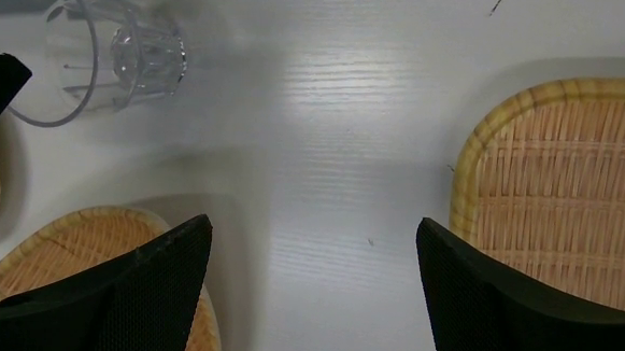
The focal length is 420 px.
Q: What's the forward offset of the square plate at (567,196) from the fingertips along the tool axis?
a) 12 centimeters
b) 6 centimeters
c) 18 centimeters
d) 8 centimeters
A: b
Q: How far forward of the tool tip is the triangle plate at (83,238), along the tool axis?
a) 19 centimeters
b) 13 centimeters
c) 9 centimeters
A: c
Q: I need to center on the square plate at (567,196). Shift left or right?
a) left
b) right
A: b
